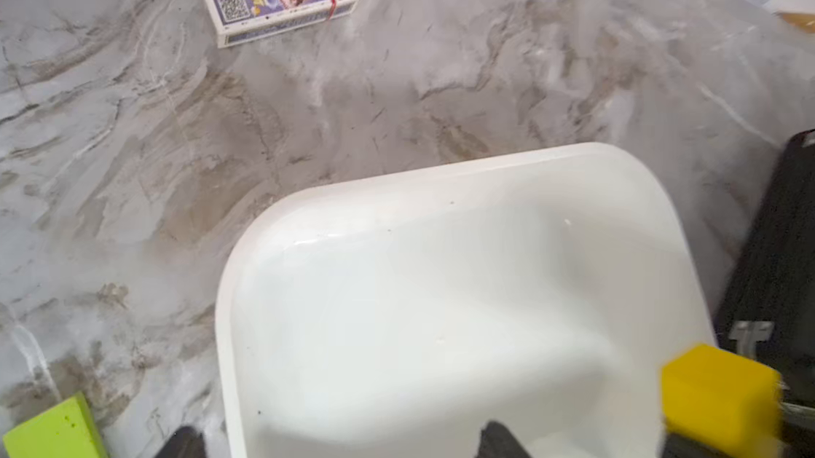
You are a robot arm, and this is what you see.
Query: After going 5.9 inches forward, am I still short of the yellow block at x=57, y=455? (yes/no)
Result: No.
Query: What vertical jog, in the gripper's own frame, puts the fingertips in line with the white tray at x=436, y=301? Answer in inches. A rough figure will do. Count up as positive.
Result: -4
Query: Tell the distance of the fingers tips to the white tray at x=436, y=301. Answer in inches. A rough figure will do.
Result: 7
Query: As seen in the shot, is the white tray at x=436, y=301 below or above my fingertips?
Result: Above.
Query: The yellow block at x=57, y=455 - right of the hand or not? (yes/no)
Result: No.
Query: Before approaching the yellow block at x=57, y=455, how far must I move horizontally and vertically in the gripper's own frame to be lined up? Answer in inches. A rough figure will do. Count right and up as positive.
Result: [-5, -4]
